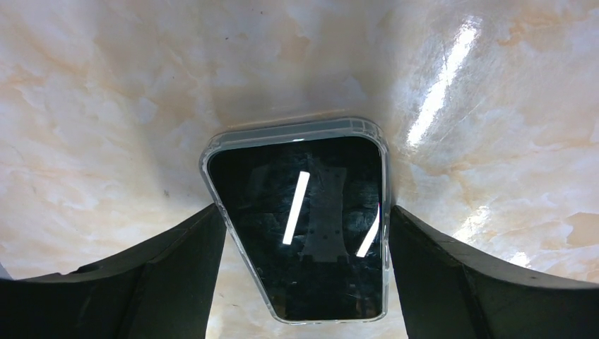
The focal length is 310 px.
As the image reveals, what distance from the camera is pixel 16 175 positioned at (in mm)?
143

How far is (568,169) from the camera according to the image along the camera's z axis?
0.13 m

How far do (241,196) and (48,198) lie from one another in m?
0.10

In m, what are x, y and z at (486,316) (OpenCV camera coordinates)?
(0.037, 0.030, 0.062)

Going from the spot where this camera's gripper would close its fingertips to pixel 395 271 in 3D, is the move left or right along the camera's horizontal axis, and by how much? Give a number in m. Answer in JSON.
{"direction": "right", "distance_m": 0.038}

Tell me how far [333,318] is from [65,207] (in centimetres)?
17.0

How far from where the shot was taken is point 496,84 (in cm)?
10.8

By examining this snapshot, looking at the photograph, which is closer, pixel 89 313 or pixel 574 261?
pixel 89 313

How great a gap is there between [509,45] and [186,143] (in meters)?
0.12

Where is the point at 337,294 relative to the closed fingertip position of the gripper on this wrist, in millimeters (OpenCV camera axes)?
(20, 56, 34)

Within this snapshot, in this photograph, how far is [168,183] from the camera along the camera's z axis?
0.14 metres

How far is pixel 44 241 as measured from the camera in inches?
6.94

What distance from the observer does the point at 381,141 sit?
0.12 metres

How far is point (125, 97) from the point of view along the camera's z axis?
11.6cm

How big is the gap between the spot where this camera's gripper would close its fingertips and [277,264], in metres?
0.04

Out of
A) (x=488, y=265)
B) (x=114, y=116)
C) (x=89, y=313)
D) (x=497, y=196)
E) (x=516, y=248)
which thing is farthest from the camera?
(x=516, y=248)

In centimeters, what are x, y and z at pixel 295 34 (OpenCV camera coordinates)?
(-0.3, -4.4, 10.0)

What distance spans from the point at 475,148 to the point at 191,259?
0.12 meters

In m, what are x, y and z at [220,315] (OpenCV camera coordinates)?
(-0.064, 0.111, 0.231)

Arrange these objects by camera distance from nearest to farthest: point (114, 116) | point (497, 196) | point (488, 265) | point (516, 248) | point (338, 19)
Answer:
point (488, 265), point (338, 19), point (114, 116), point (497, 196), point (516, 248)

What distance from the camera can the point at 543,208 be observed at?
0.15m

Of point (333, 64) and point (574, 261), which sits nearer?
point (333, 64)

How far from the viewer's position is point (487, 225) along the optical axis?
6.20 inches

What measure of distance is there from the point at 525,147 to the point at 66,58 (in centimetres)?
18.0

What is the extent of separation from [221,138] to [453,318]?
0.324 ft

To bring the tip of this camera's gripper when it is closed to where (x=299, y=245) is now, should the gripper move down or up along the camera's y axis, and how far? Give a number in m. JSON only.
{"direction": "down", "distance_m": 0.019}
